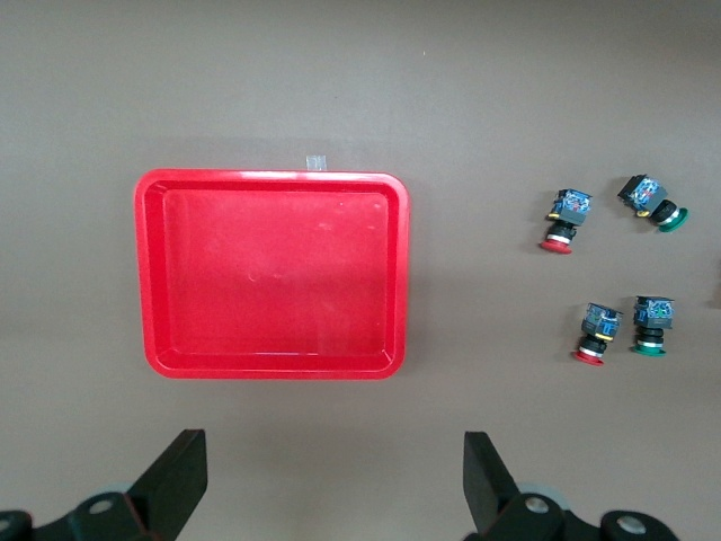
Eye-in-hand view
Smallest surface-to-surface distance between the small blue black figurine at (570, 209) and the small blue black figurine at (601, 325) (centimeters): 9
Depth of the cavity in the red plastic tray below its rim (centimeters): 3
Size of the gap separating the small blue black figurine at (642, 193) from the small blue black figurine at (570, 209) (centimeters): 4
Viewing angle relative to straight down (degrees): 9
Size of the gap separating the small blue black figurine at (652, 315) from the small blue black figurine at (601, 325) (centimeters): 3
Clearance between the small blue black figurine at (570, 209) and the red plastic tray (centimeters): 17
